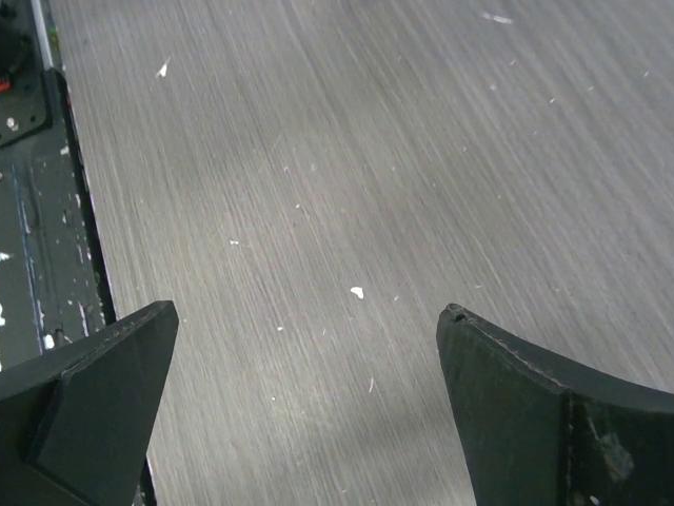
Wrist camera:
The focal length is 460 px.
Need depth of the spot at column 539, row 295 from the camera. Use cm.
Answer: Around 30.4 centimeters.
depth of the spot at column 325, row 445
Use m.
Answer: Around 0.305 meters.
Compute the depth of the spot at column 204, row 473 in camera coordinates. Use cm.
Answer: Around 31.4 centimeters.
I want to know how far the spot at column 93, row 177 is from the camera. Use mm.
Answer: Around 400 millimeters.
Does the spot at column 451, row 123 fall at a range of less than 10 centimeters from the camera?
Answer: No.
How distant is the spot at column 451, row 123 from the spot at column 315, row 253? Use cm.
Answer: Around 14.1 centimeters.
